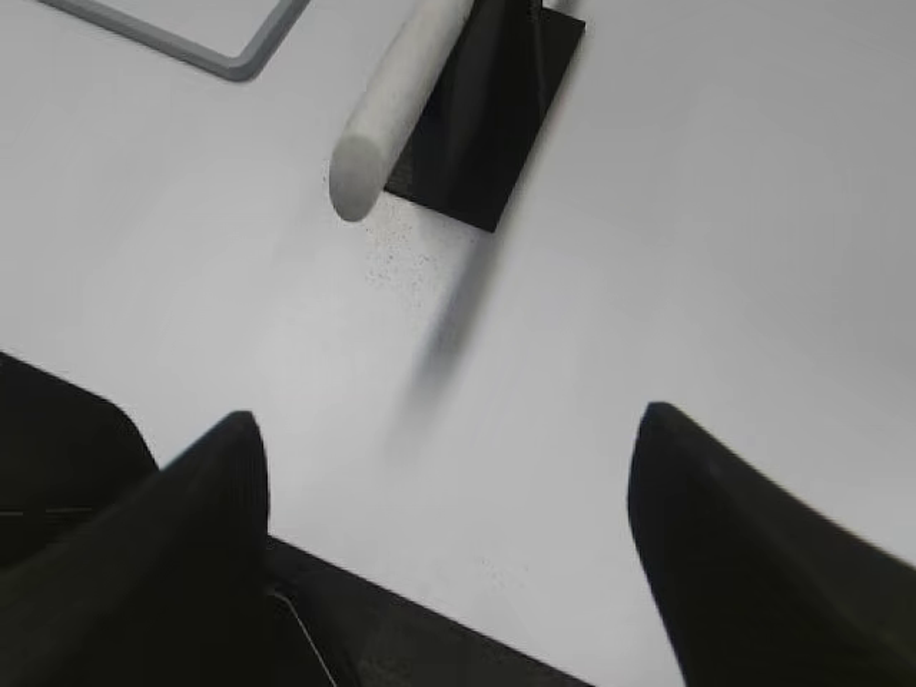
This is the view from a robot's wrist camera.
> What's the forward offset of the stand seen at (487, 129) from the fingertips along the tool axis? Answer in m. Round it. Reply in plain English.
The approach-axis offset between the TCP and the stand is 0.30 metres.
> Where do I need to move, side to side and up and down, to be pointing at the handle? Answer in m. Round it. Reply in plain English.
To face the handle head-on, the hand should translate 0.02 metres left and 0.04 metres up.
> Looking down from my wrist, is the stand off to my left?
no
> Find the distance between the handle and the camera. Answer in m. Round it. Reply in plain English.
The estimated depth of the handle from the camera is 0.23 metres.
